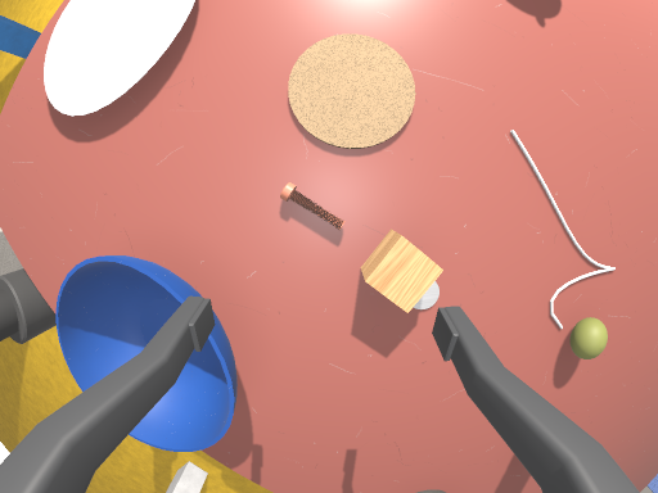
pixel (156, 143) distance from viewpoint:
7.7in
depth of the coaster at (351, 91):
7.2in
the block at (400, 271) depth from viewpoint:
6.8in
